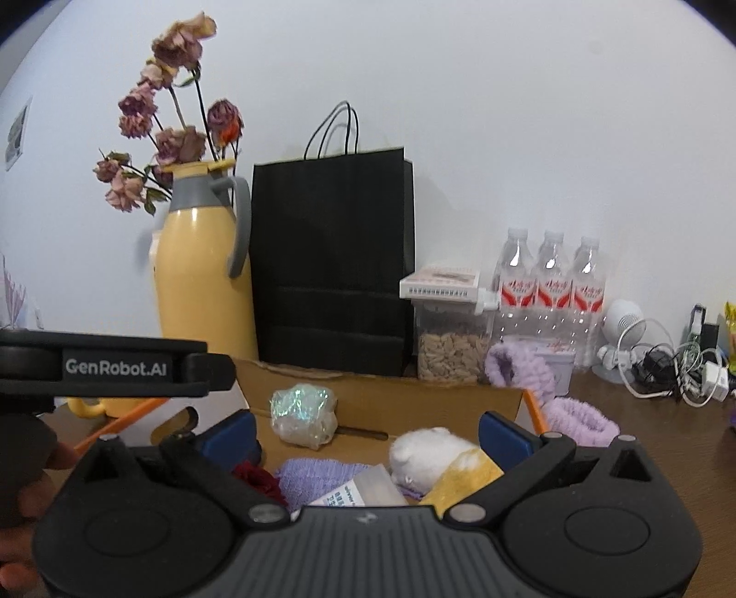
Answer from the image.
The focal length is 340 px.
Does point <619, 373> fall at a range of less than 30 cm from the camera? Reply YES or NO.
NO

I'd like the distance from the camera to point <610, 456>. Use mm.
72 mm

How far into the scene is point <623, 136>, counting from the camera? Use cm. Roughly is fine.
41 cm

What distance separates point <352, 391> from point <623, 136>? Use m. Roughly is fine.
0.63 m

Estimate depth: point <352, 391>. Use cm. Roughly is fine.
35 cm

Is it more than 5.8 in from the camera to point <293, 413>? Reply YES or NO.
YES

